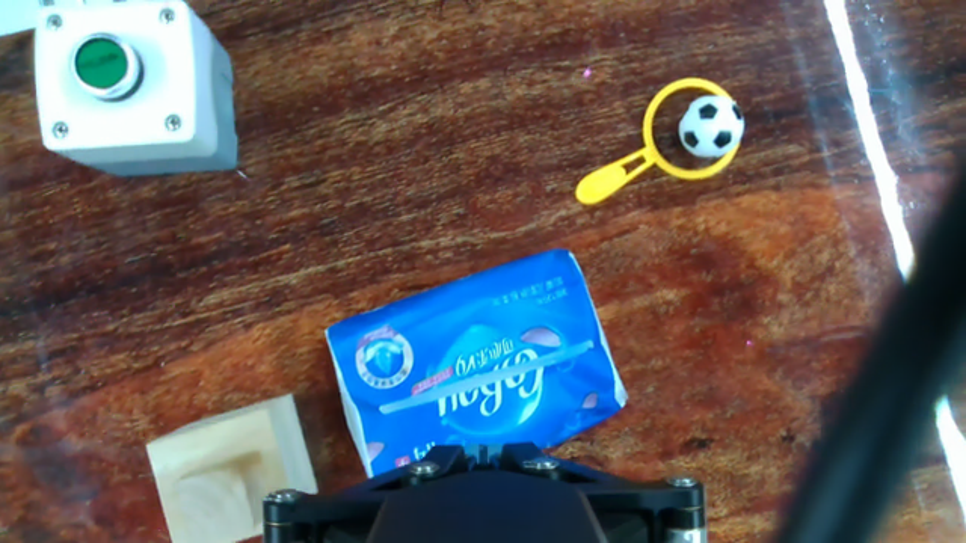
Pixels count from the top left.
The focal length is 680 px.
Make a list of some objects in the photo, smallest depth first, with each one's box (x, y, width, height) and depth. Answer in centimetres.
wooden block: [146, 395, 171, 148]; 30.9 cm
blue tissue pack: [326, 250, 300, 227]; 36.2 cm
small soccer ball: [679, 95, 65, 63]; 38.8 cm
yellow plastic ring: [643, 77, 97, 104]; 41.7 cm

